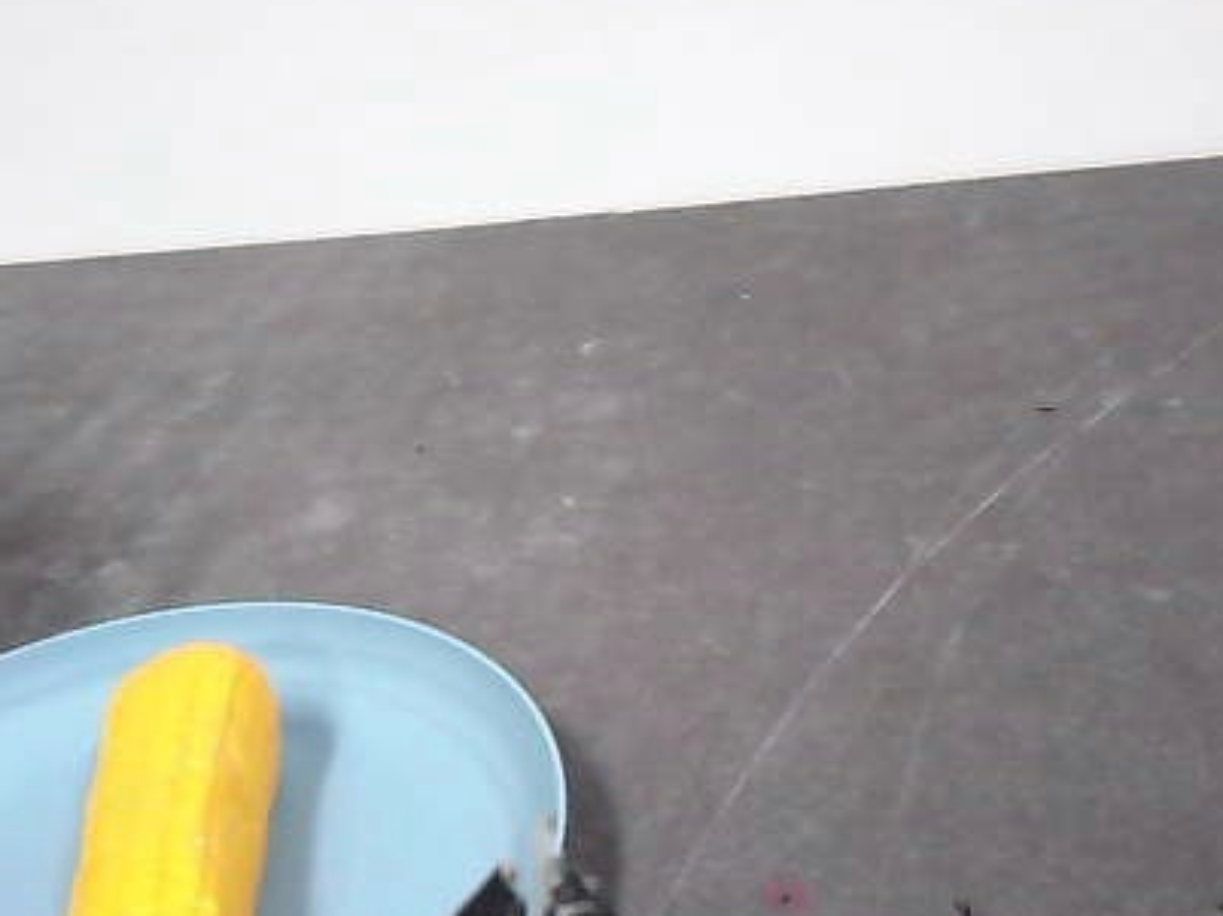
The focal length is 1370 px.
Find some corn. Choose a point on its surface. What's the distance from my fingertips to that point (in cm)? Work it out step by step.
Where the fingertips would meet: pixel (533, 899), depth: about 13.4 cm
Corn: pixel (190, 747), depth: about 30.4 cm
Forward = object depth - fingertip depth = 30.4 - 13.4 = 17.0 cm
Right of the fingertips: about -7.6 cm
Down from the fingertips: about -0.1 cm
Distance = sqrt(forward^2 + right^2 + down^2) = sqrt(17.0^2 + (-7.6)^2 + (-0.1)^2) = 18.6 cm
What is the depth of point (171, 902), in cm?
26.5
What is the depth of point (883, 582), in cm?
39.9
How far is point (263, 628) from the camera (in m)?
0.381
